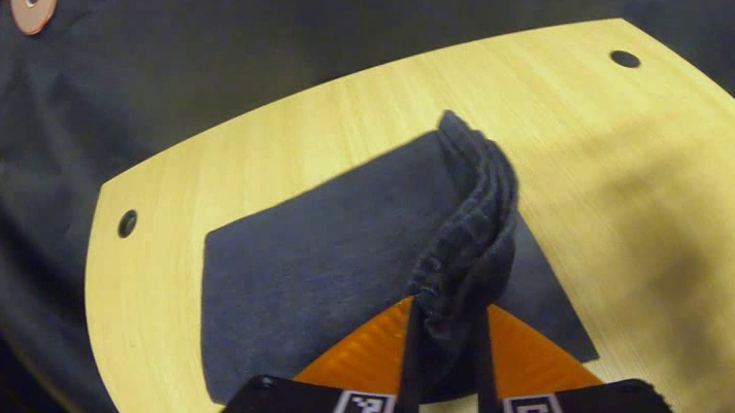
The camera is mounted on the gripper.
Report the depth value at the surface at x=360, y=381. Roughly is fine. 4 inches.
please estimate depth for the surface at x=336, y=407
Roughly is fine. 3 inches.
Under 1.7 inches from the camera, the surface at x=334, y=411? No.
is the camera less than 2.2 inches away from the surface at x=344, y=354 No.
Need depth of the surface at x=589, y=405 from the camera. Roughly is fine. 2 inches.
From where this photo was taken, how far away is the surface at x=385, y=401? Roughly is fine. 3 inches.
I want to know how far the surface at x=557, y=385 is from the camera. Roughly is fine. 3 inches.
